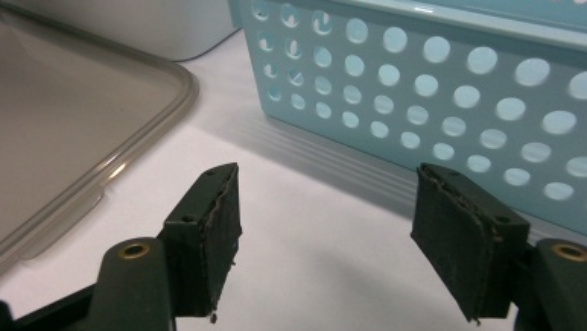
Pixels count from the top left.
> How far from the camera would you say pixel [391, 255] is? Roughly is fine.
roughly 14 cm
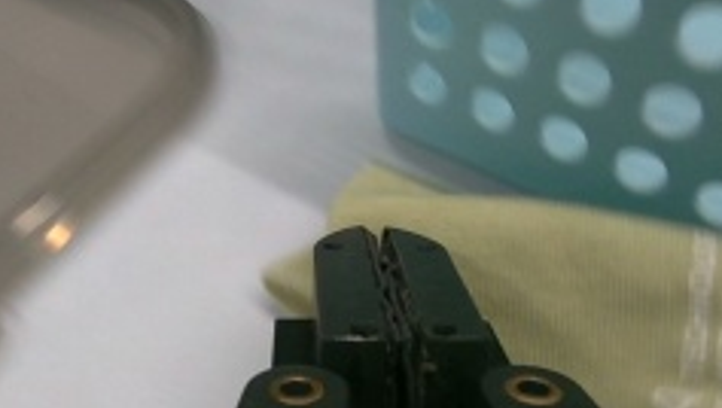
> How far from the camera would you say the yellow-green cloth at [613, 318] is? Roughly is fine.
roughly 9 cm
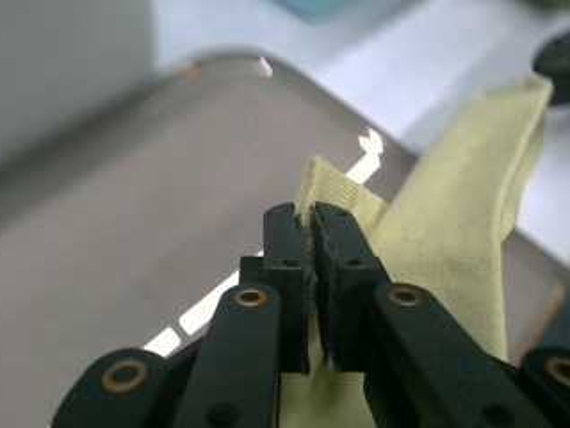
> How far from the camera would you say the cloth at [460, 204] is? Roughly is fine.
roughly 13 cm
